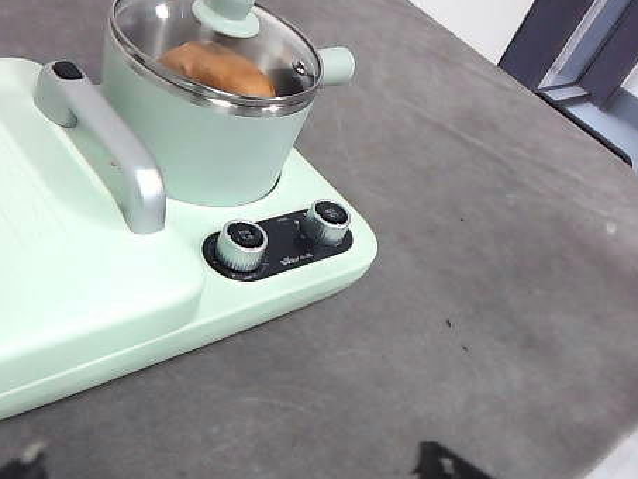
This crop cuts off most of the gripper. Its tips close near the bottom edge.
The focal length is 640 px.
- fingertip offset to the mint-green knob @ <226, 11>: 0.007 m left, 0.109 m up, 0.371 m forward
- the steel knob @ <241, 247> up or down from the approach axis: down
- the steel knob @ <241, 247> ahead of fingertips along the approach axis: 0.310 m
